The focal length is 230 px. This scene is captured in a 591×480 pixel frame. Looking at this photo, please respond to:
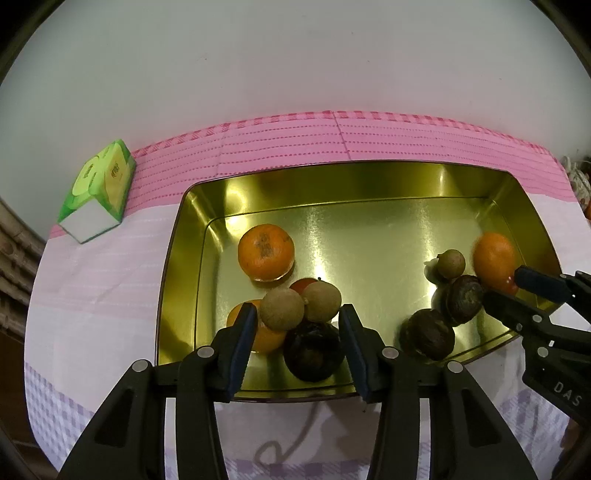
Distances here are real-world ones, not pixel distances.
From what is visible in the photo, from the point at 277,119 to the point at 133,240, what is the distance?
10.02 inches

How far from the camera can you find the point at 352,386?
13.5 cm

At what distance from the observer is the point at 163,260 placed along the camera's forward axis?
0.198 metres

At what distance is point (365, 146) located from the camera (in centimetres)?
25.6

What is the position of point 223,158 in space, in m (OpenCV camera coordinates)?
(-0.093, -0.117, 0.263)

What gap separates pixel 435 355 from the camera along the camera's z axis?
11.4 cm

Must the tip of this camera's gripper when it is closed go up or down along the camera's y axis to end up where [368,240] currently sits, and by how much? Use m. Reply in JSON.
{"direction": "up", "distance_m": 0.044}

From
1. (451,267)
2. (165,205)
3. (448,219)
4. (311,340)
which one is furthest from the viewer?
(165,205)

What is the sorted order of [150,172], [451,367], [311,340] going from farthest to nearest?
[150,172] → [311,340] → [451,367]

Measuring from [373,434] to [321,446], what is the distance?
38 millimetres

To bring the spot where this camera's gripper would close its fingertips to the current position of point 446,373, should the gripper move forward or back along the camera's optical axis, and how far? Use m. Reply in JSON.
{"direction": "back", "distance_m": 0.071}

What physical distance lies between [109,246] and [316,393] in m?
0.282

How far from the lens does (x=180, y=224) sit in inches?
6.09

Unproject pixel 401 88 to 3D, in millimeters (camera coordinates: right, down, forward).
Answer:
(162, -249, 258)

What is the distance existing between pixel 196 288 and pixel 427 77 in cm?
41.8

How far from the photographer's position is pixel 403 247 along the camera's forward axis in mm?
181

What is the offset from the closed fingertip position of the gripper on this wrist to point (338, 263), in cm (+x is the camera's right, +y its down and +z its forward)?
(3.4, -2.5, 4.9)

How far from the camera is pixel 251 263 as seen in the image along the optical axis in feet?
0.501

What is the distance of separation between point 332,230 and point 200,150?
0.225 metres

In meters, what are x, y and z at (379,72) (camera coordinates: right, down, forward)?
(0.121, -0.260, 0.241)

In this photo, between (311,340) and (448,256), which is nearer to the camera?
(311,340)

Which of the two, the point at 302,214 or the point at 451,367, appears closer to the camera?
the point at 451,367

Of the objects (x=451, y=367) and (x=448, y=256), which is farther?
(x=448, y=256)

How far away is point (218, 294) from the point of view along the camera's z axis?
0.573 ft

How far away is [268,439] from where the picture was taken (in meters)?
0.121

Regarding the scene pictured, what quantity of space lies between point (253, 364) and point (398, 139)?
0.309 metres

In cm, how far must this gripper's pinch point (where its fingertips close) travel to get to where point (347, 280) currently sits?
5.9
